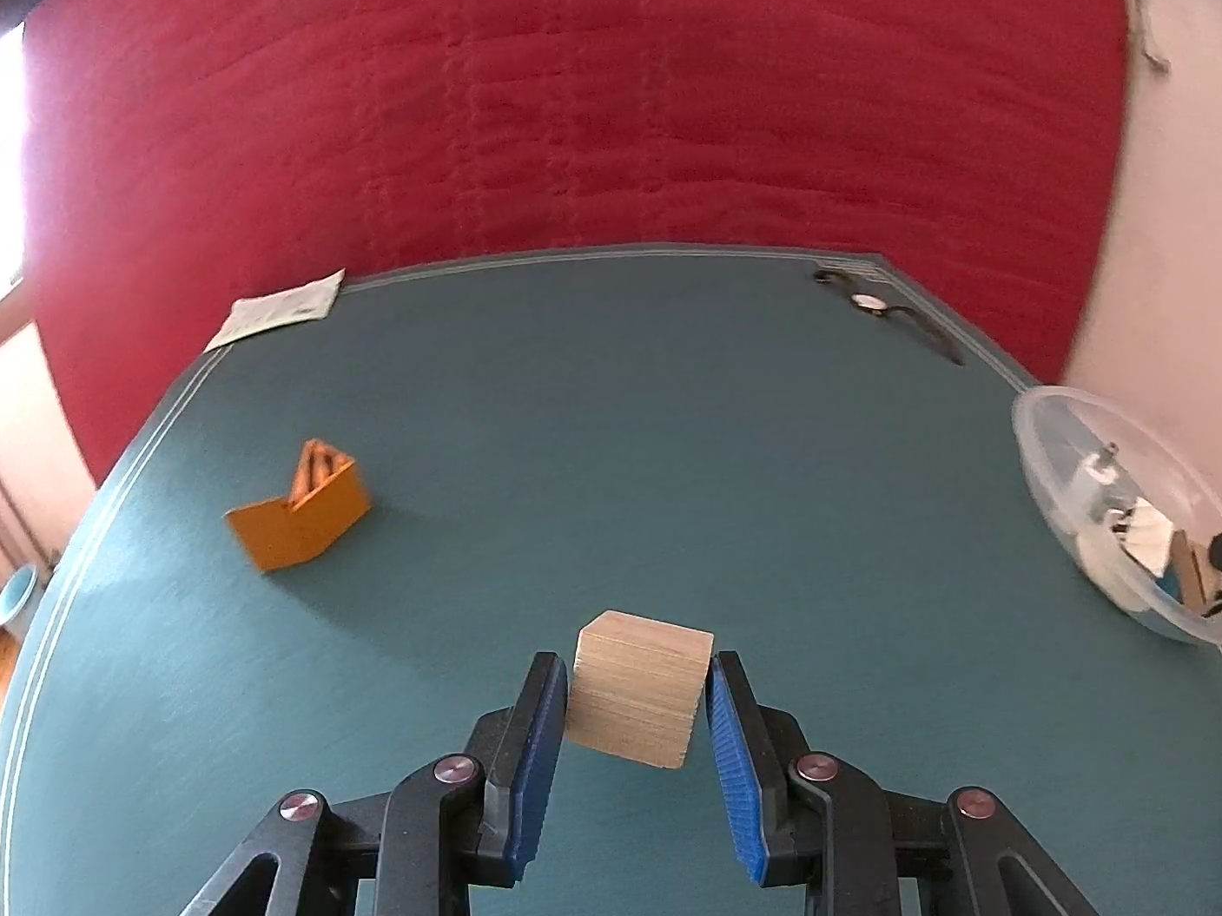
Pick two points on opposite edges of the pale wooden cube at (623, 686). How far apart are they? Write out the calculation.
Physical span ≈ 2.9 cm
Edges: (572, 674), (699, 704)
Span in pixels = √((699 − 572)² + (704 − 674)²) = 130 px
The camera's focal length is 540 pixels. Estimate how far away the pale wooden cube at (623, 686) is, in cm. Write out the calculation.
Depth = focal length × physical span ÷ span in pixels = 540 × 2.9 ÷ 130 = 12.0 cm
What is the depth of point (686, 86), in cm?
41.1
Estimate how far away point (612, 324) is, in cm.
37.8
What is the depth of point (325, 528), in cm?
21.6
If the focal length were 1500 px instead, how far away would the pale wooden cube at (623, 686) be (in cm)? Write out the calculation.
Depth = focal length × physical span ÷ span in pixels = 1500 × 2.9 ÷ 130 = 33.5 cm
